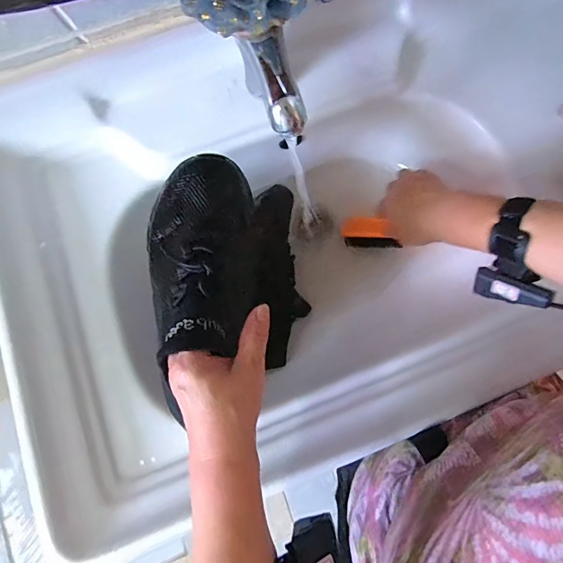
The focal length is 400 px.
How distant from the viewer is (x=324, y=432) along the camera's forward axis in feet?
1.36

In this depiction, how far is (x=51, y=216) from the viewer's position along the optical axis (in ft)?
1.55

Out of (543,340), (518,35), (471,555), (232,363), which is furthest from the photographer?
(518,35)

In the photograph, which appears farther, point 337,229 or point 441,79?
point 337,229

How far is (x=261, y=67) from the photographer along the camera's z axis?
31.5 cm

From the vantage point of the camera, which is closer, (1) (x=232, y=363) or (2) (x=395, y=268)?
(1) (x=232, y=363)

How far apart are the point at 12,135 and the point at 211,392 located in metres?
0.36

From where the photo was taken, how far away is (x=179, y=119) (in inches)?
18.08

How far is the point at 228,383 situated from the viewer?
1.013ft

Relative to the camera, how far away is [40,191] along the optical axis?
46.6 cm

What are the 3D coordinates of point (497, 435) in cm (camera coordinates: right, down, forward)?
(15.8, 11.0, 28.6)

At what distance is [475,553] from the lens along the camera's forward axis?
7.71 inches

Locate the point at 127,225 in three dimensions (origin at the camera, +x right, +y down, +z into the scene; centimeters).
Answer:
(-17.2, -6.9, 48.1)

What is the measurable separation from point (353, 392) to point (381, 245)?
20.0 centimetres

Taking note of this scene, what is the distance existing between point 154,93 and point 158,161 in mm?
74

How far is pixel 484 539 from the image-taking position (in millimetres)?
196

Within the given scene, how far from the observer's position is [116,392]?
1.527ft

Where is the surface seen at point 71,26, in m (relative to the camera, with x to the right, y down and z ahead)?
(-0.199, -0.248, 0.387)

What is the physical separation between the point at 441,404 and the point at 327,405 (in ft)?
0.38

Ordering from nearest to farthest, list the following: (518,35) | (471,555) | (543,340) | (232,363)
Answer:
(471,555) → (232,363) → (543,340) → (518,35)

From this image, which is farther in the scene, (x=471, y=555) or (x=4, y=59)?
(x=4, y=59)

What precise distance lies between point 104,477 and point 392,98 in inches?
20.23

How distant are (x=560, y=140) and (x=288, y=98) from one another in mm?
344
